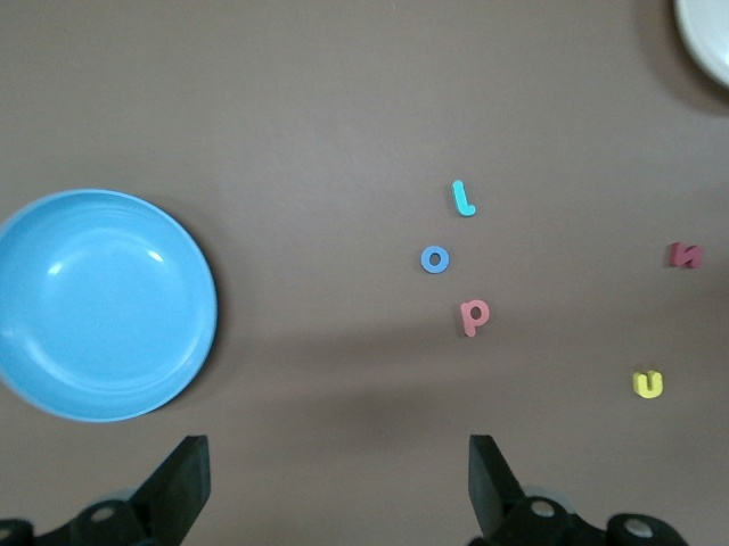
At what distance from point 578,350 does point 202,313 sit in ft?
1.127

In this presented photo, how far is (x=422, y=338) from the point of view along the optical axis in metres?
0.405

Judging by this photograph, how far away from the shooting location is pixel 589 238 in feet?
1.331

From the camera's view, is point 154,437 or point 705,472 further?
point 705,472

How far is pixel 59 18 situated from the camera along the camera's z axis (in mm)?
373

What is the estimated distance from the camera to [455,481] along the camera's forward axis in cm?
41.4

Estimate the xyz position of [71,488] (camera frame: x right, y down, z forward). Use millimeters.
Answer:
(-270, 192, 398)

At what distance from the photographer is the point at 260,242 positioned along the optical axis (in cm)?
39.3

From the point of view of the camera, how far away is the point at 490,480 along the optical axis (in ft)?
0.398

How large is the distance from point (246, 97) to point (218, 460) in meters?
0.327

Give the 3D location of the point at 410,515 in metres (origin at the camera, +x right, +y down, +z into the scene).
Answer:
(0.040, 0.224, 0.413)

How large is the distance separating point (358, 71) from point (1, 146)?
315mm

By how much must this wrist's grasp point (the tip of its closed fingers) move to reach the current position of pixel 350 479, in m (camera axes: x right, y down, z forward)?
(-0.006, 0.125, 0.244)

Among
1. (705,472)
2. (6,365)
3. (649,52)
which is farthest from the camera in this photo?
(705,472)

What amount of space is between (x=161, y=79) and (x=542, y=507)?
1.380ft

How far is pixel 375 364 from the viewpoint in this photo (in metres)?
0.404

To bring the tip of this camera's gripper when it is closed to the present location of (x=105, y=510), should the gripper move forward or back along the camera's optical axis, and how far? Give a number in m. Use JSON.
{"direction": "back", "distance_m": 0.061}

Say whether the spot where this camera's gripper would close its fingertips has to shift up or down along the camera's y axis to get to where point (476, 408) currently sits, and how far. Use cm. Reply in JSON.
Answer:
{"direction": "down", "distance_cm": 6.0}

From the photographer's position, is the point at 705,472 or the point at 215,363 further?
the point at 705,472

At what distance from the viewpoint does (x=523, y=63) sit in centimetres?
39.2

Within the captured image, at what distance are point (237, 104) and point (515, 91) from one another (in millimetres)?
247

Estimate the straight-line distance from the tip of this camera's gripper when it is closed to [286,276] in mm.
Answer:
248

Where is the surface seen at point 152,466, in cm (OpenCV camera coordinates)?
(-19.7, 17.3, 39.9)

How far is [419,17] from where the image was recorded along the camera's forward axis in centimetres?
38.5

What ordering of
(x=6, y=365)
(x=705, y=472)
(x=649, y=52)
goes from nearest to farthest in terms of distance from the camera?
(x=6, y=365)
(x=649, y=52)
(x=705, y=472)

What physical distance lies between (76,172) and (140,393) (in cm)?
20.1
